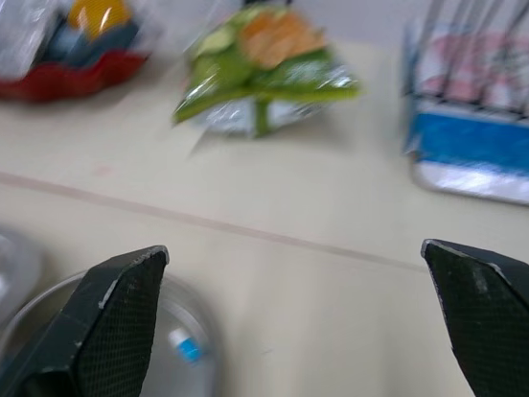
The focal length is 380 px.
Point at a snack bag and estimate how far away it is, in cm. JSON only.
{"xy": [266, 71], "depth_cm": 30.3}
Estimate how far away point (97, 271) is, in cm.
7.5
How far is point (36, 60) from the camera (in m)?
0.329
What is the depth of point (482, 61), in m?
0.380
